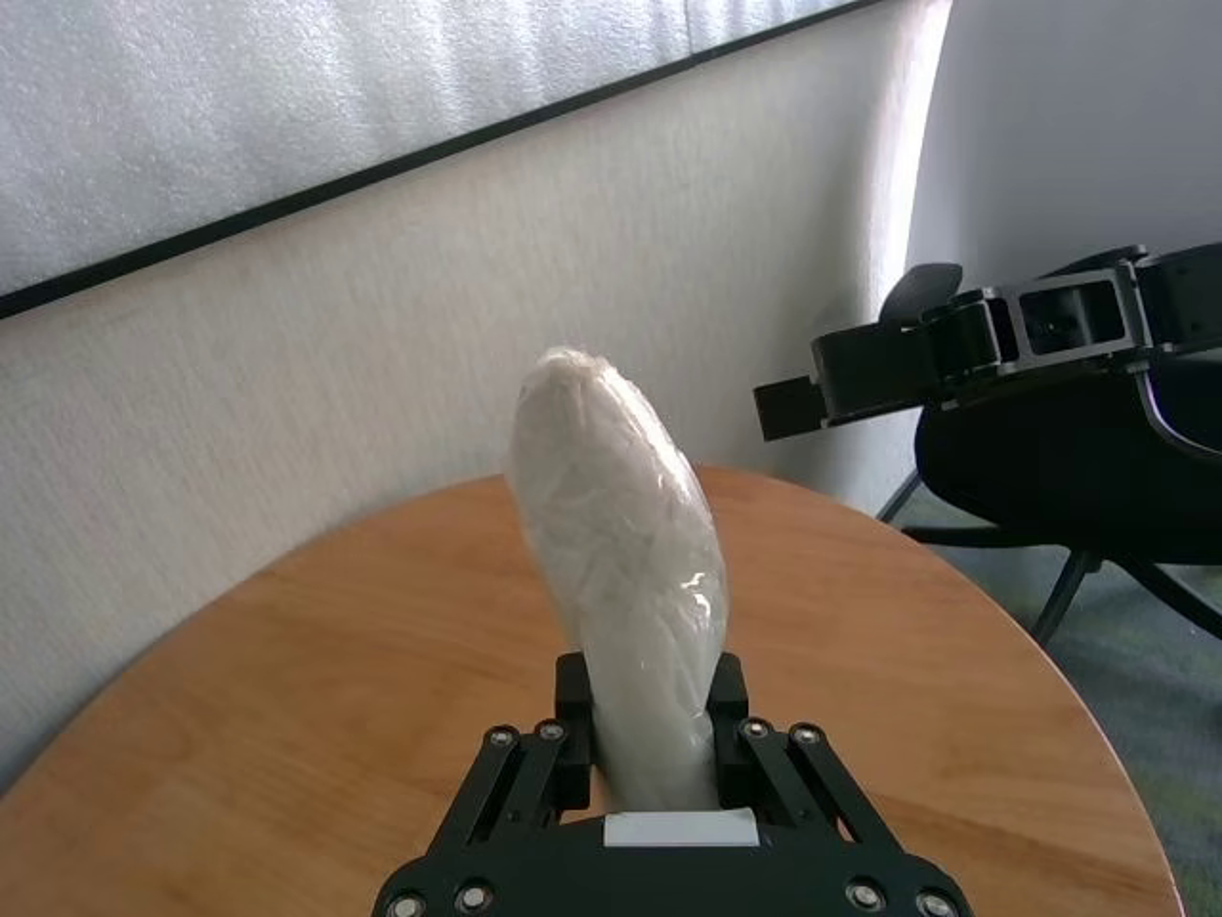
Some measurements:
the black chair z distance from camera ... 90.9 cm.
